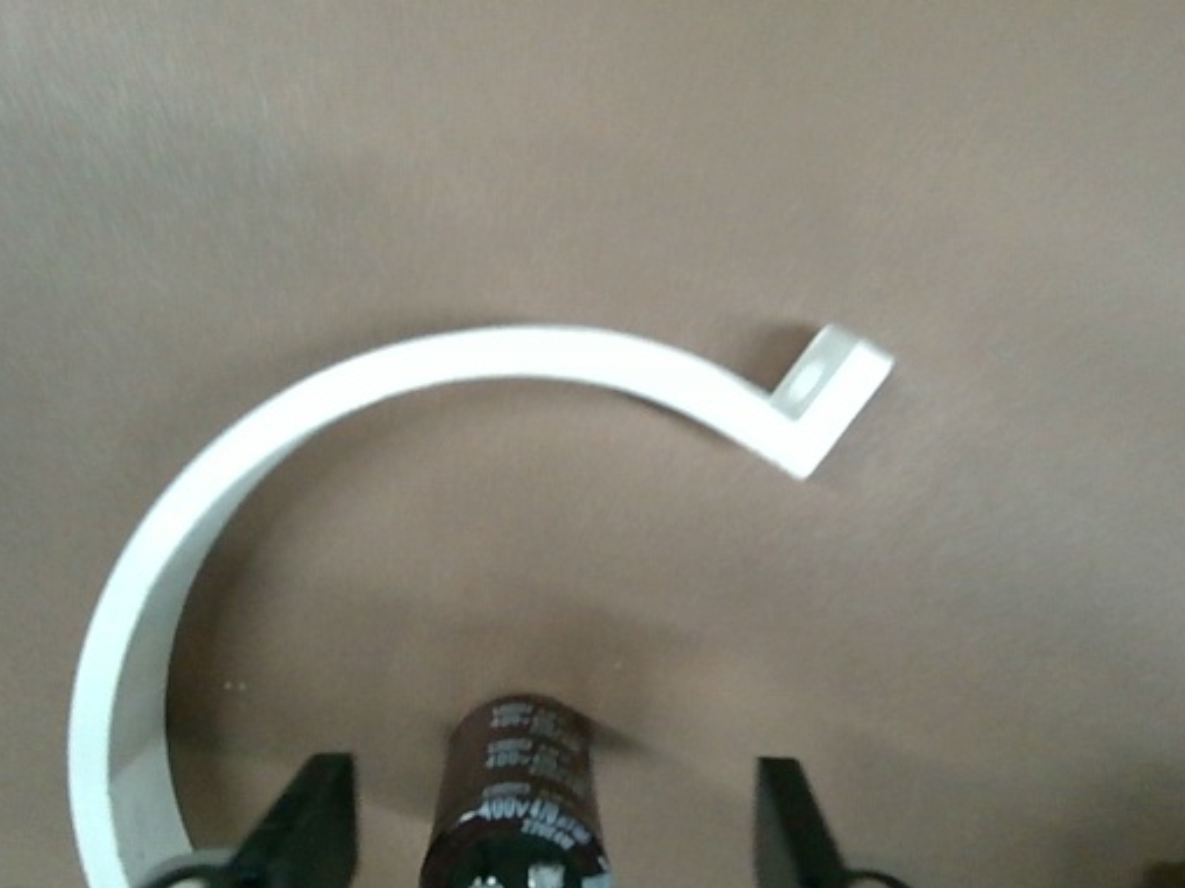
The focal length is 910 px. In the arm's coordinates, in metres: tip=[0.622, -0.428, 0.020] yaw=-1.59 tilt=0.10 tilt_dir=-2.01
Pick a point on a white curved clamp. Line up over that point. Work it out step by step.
White curved clamp: at (295, 419)
Spot straight below the gripper: (553, 826)
Offset right in the picture ≈ -0.039 m
Offset up in the picture ≈ 0.075 m
Picture right, in the arm's axes = (cos(yaw), sin(yaw)) = (cos(-1.59), sin(-1.59)) = (-0.019, -1.000)
Picture up, in the arm's axes = (-sin(yaw), cos(yaw)) = (1.000, -0.019)
Move = offset right × picture right + offset up × picture up = -0.039 × (-0.019, -1.000) + 0.075 × (1.000, -0.019) = (0.076, 0.038) m
New position = tip + move = (0.622, -0.428) + (0.076, 0.038) = (0.698, -0.390) m
Length of the move = √(0.076² + 0.038²) = 0.085 m
Lined up before the move (within 0.02 m)? 0.085 ≥ 0.02, so no
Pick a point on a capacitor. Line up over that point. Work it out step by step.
Capacitor: at (520, 830)
Spot straight below the gripper: (553, 826)
Offset right in the picture ≈ -0.005 m
Offset up in the picture ≈ 0.012 m
Picture right, in the arm's axes = (cos(yaw), sin(yaw)) = (cos(-1.59), sin(-1.59)) = (-0.019, -1.000)
Picture up, in the arm's axes = (-sin(yaw), cos(yaw)) = (1.000, -0.019)
Move = offset right × picture right + offset up × picture up = -0.005 × (-0.019, -1.000) + 0.012 × (1.000, -0.019) = (0.012, 0.005) m
New position = tip + move = (0.622, -0.428) + (0.012, 0.005) = (0.634, -0.423) m
Length of the move = √(0.012² + 0.005²) = 0.013 m
Lined up before the move (within 0.02 m)? 0.013 < 0.02, so yes
